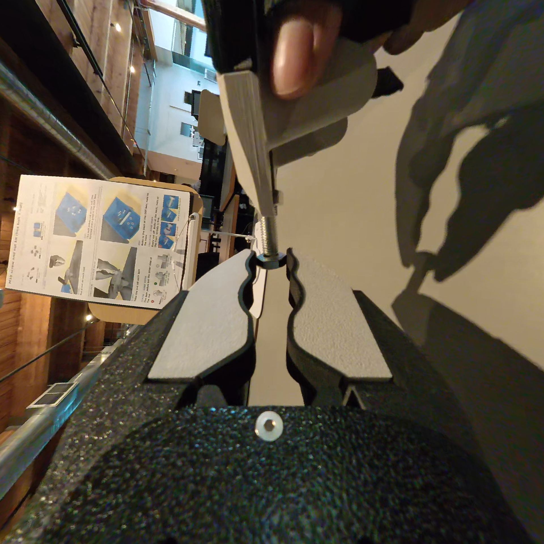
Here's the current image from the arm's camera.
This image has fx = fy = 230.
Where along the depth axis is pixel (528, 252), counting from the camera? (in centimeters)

10.4 cm

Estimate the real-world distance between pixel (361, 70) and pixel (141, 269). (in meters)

0.568 m

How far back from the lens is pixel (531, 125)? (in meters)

0.108 m

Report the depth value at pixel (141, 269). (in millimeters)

536 mm

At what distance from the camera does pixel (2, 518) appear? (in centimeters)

318.9 cm

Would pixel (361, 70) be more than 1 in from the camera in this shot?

yes

